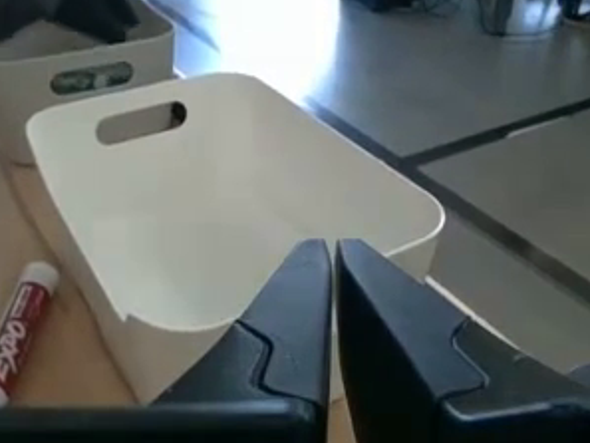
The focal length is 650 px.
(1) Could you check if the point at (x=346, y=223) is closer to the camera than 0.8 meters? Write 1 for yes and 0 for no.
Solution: 1
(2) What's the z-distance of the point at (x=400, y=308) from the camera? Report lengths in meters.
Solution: 0.080
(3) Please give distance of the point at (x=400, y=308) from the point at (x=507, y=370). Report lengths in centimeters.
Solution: 1.7
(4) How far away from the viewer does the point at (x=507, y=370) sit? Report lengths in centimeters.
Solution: 6.6
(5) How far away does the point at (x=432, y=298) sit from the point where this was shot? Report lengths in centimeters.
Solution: 8.3
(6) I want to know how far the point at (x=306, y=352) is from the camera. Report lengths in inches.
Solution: 2.7
